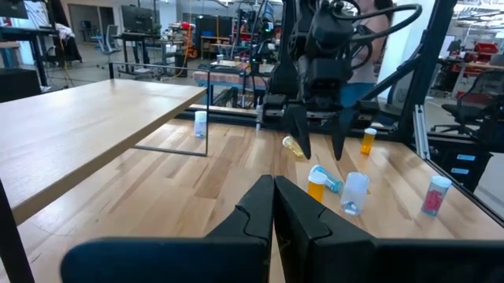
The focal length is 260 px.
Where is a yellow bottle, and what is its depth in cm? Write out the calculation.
Pixel: (372, 134)
Opposite edges: (366, 153), (371, 128)
Size in the image = sqrt((371 - 366)**2 + (153 - 128)**2) = 25 px
True size ~ 6.2 cm
Depth = focal length * true size / size in the image = 260 * 6.2 / 25 = 64.5 cm
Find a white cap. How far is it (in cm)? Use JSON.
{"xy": [439, 181], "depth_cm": 39.4}
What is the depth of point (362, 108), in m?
0.394
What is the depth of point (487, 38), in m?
3.550
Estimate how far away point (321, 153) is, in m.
0.612
